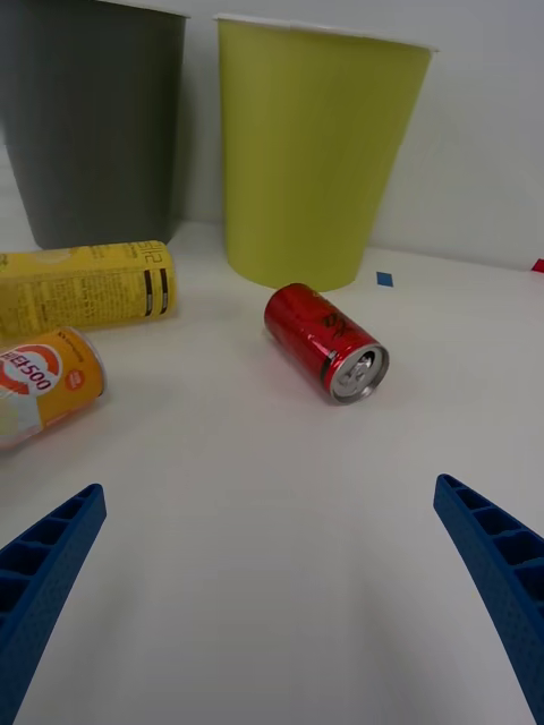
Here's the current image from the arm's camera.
Query: How much distance separates the camera from pixel 137,312, in centimeters? Leave out the unit.
Result: 37.4
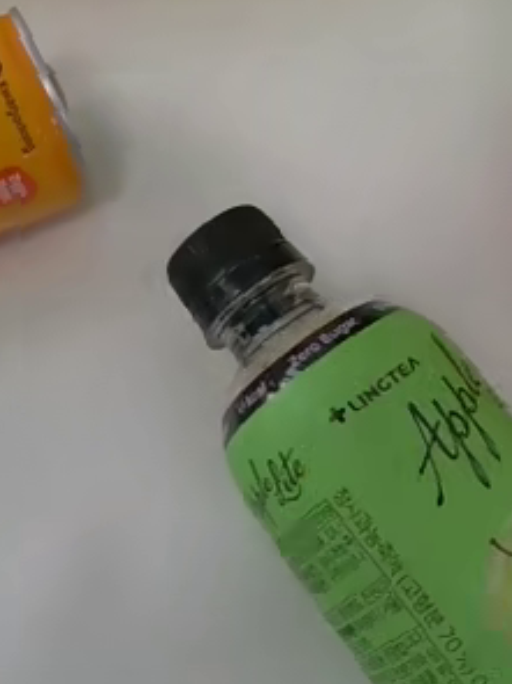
Query: How much distance separates the camera from pixel 420,332, in centimeters? Leave out the unit.
Result: 20.1
